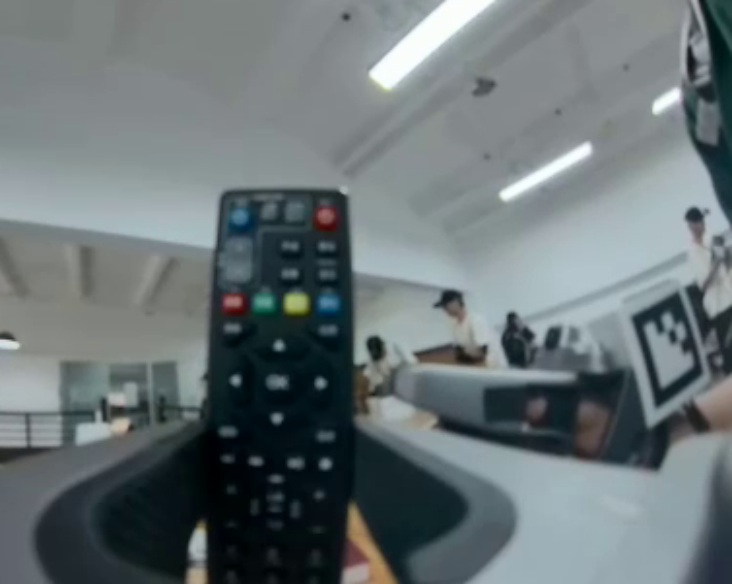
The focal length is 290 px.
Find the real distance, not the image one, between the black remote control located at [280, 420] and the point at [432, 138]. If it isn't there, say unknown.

3.90 m

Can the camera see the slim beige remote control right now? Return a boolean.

false

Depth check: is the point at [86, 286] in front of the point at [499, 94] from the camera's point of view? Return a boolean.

false

